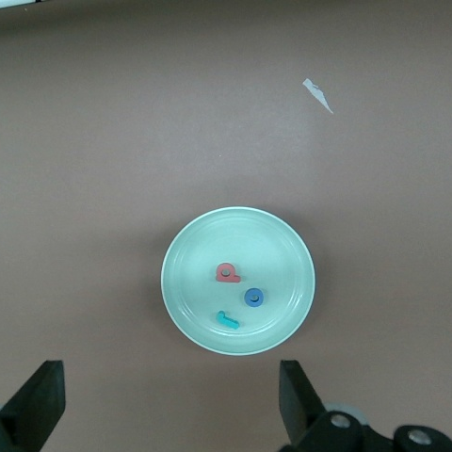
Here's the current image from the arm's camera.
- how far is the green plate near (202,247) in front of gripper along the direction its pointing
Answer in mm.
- 324 mm
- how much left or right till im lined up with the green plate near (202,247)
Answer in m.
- Right: 0.019 m
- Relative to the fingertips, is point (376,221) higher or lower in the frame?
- Higher
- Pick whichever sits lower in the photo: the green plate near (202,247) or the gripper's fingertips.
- The gripper's fingertips
